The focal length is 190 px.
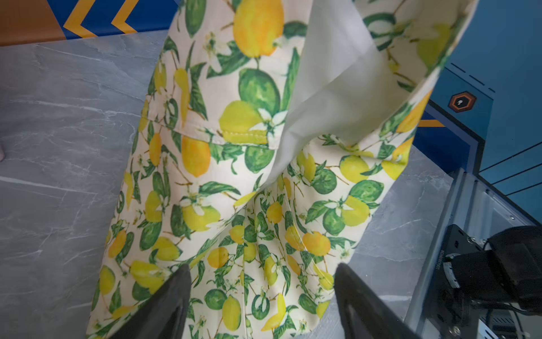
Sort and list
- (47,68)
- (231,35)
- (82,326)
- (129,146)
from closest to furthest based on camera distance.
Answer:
(231,35)
(82,326)
(129,146)
(47,68)

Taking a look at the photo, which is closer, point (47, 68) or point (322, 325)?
point (322, 325)

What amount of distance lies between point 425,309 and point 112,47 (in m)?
0.70

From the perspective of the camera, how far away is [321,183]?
13.8cm

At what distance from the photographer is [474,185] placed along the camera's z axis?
47.5cm

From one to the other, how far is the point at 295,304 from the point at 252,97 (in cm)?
20.1

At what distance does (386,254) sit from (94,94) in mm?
544

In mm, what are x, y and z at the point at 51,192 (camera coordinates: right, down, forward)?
(-259, 30, 231)

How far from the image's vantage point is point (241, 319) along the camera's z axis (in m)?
0.19

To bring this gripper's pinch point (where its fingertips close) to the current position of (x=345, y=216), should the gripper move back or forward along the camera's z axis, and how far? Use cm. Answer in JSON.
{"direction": "forward", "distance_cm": 4.8}

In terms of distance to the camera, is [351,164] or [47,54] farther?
[47,54]

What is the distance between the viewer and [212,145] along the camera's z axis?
8.5 centimetres

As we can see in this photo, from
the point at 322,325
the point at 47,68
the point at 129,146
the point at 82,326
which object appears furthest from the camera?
the point at 47,68

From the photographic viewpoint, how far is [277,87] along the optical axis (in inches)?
3.03

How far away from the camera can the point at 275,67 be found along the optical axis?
0.07 metres

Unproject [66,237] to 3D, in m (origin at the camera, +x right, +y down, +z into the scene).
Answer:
(-0.222, 0.075, 0.213)

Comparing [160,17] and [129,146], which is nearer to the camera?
[129,146]

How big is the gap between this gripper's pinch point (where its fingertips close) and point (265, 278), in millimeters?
128

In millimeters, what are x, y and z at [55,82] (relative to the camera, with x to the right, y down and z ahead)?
(-343, -129, 311)

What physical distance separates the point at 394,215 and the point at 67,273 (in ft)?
1.56

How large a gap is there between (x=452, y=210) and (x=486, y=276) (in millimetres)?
172

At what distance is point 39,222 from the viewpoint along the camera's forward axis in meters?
0.21

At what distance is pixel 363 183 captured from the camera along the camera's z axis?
5.10 inches

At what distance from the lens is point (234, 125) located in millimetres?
82

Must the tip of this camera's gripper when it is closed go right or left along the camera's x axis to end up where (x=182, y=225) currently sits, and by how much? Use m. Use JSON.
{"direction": "left", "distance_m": 0.042}

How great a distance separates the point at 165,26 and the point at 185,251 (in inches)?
23.12

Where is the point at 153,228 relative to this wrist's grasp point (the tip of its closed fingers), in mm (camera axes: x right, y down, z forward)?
(-63, -17, 16)
